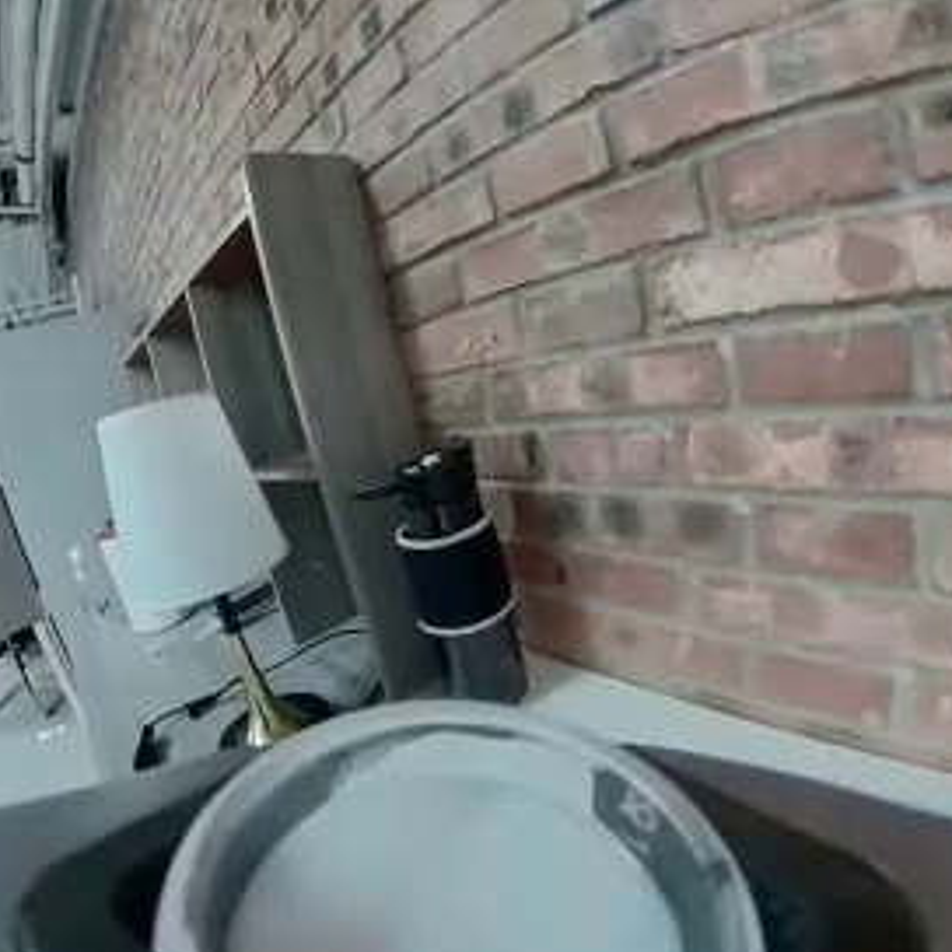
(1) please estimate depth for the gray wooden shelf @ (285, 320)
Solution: 19.0 in
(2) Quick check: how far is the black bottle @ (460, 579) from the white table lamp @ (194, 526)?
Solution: 9.2 in
